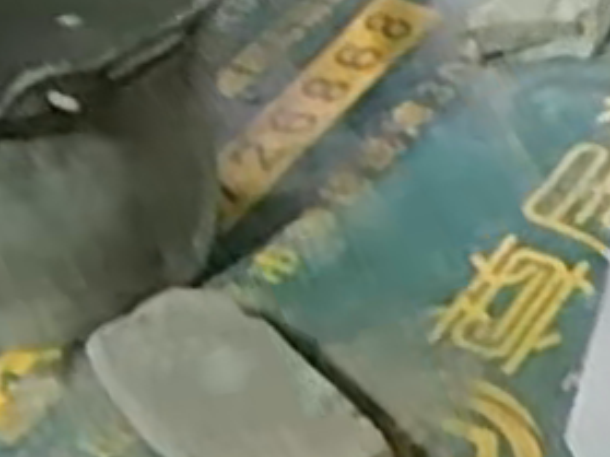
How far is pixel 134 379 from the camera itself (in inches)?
42.05

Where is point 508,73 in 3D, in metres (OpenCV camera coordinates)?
(0.167, -0.128, 1.326)

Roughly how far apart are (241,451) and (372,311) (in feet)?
0.65

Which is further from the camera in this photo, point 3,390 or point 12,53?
point 12,53

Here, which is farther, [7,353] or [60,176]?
[7,353]

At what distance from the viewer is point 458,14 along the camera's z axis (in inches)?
53.95

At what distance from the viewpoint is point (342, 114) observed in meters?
1.32

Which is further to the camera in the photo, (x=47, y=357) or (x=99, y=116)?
(x=47, y=357)

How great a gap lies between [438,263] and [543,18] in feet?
0.81

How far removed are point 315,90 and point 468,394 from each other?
349mm

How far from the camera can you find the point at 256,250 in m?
1.21

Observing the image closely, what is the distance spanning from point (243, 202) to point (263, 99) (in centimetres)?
12.5

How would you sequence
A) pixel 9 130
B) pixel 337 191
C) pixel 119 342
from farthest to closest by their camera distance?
1. pixel 337 191
2. pixel 119 342
3. pixel 9 130

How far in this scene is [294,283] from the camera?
117.5 cm

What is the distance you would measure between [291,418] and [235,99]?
15.49 inches

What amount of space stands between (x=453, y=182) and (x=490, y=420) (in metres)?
0.25

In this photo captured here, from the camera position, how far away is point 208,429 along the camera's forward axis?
1.03m

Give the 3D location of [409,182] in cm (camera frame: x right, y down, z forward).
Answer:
(8.0, -3.5, 124.3)

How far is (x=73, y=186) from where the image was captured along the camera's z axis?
1.03 meters

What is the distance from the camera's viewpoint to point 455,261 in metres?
1.19

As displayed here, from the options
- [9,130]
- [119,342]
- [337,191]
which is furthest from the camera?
[337,191]

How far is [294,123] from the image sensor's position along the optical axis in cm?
130.8

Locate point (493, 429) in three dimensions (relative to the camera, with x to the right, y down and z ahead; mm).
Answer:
(122, 131, 1050)
